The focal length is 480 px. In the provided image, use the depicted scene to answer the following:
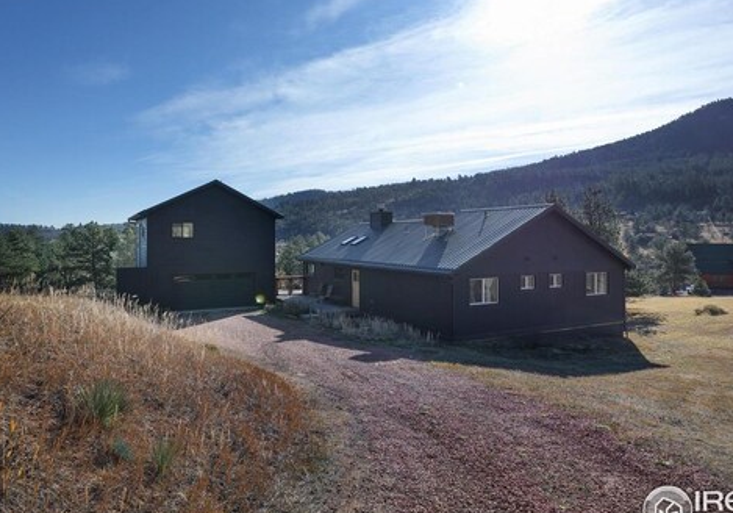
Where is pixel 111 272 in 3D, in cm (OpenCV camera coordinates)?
(-1470, 95, 2681)

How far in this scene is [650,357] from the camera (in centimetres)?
1742

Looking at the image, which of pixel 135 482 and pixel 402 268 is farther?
pixel 402 268

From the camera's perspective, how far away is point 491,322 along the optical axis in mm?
18173

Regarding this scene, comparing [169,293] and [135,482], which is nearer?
[135,482]

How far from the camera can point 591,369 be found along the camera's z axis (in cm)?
1484

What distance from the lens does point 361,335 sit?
57.0 ft

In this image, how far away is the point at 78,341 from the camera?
21.2 ft

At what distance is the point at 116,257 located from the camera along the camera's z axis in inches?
1172

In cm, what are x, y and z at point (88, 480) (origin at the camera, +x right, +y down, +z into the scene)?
(-235, 189, 399)

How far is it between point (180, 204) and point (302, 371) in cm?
1548

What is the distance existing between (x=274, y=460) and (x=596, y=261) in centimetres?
1928

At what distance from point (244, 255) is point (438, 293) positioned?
11266 mm

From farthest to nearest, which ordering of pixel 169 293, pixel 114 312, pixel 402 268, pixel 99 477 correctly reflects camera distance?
pixel 169 293 > pixel 402 268 > pixel 114 312 > pixel 99 477

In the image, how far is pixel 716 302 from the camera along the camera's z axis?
33.2 metres

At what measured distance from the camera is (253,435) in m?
5.58

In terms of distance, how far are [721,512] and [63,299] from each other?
378 inches

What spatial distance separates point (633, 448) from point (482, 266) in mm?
12274

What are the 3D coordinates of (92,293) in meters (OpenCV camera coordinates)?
(-6.51, 0.88, 11.05)

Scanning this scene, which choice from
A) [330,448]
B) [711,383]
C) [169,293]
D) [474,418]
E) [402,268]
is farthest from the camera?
[169,293]

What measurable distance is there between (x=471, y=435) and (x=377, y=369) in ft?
15.6

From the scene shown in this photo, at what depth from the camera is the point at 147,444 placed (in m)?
4.70

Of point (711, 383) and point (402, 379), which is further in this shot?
point (711, 383)
